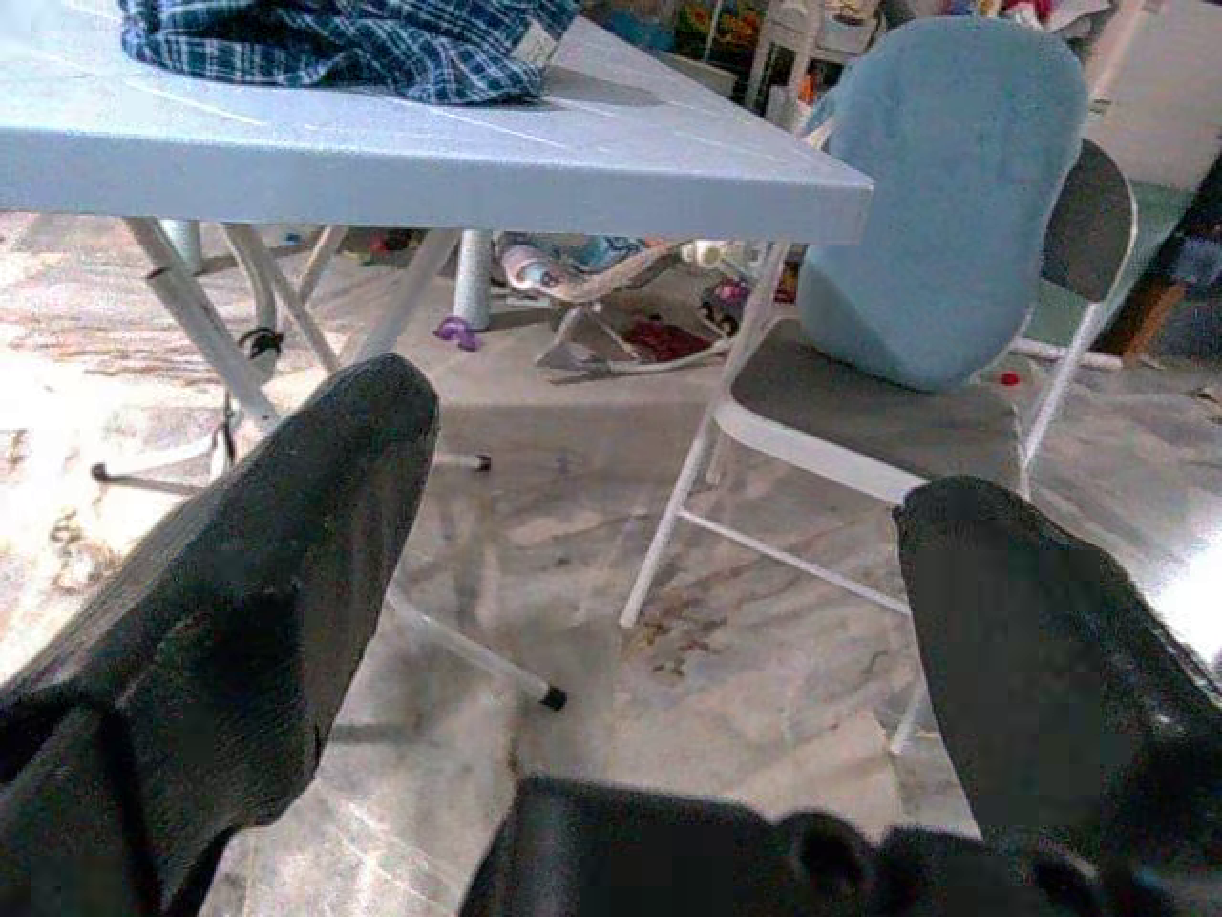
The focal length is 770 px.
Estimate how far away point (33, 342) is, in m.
1.363
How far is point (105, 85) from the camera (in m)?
0.426
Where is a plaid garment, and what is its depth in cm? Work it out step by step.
Position in the image: (443, 52)
Edges: (126, 51), (548, 51)
Span in pixels = 548 − 126 = 422 px
Actual span ≈ 27.2 cm
Distance from the camera = focal length × actual span / span in pixels = 770 × 27.2 / 422 = 49.6 cm
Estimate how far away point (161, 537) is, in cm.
6.6
